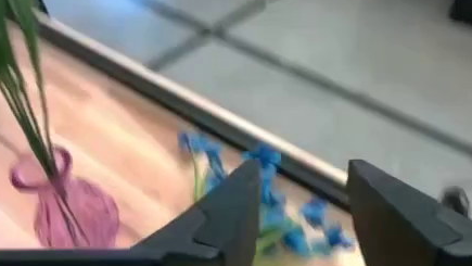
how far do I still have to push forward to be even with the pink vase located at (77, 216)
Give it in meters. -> 0.125
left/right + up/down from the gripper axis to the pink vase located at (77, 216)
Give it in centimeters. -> 16.3 left, 10.8 down
